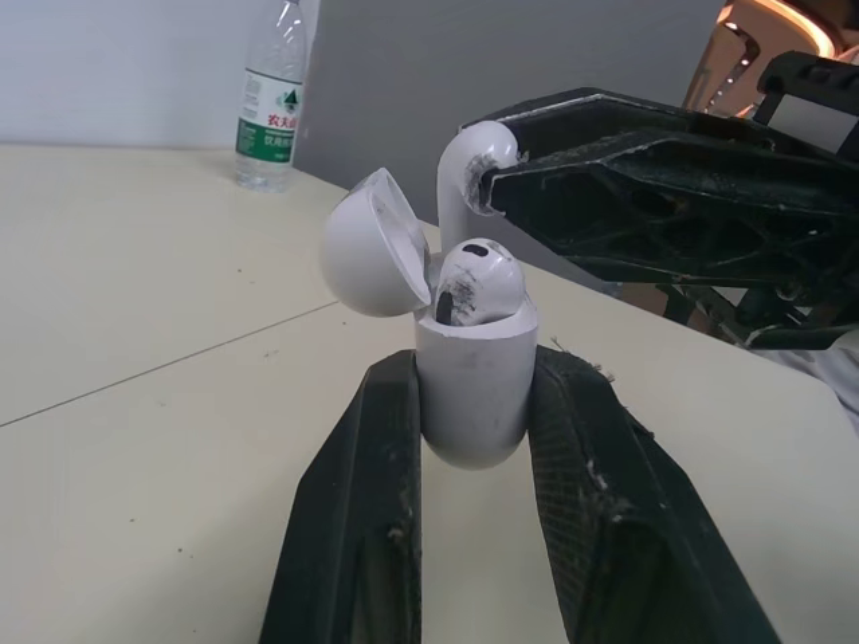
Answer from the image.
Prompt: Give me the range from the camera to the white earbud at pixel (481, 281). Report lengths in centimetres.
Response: 8 cm

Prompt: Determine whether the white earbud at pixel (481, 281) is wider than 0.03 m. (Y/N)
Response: N

